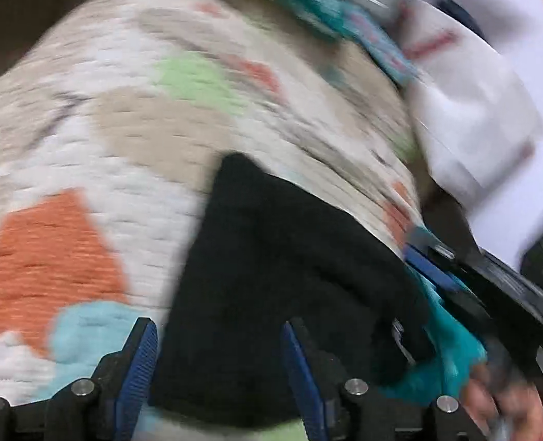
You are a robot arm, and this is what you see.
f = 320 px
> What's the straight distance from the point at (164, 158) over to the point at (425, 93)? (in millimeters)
About 635 mm, straight-line.
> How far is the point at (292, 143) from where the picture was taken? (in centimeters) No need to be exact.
Depth: 36 cm.
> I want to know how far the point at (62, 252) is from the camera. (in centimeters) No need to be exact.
That's 14 cm.
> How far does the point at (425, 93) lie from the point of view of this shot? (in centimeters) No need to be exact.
The camera is 61 cm from the point at (425, 93).
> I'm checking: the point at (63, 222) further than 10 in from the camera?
no
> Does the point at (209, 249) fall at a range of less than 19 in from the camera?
yes
